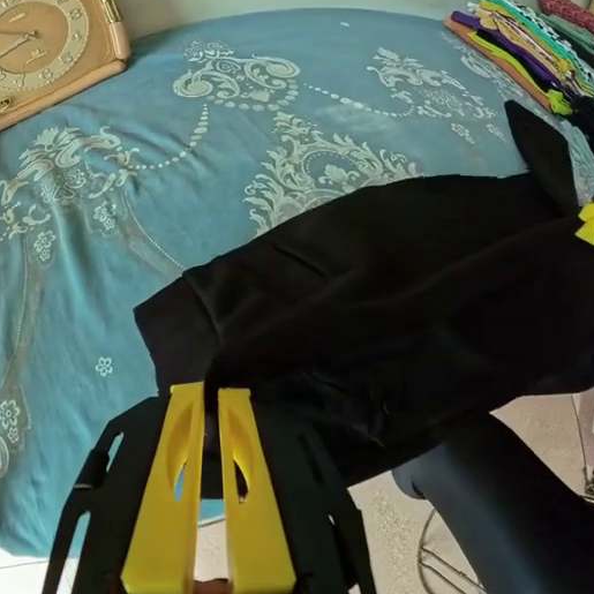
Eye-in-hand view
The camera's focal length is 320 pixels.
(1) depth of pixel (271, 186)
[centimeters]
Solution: 66.1 centimeters.
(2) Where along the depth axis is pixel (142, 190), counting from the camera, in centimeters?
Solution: 63.0 centimeters.
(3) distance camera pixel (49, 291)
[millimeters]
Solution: 516 millimeters.
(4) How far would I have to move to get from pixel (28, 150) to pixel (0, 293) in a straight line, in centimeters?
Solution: 46.4 centimeters.
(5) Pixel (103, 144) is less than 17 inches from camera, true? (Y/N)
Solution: N.
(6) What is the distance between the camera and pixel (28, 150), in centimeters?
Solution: 68.1 centimeters.
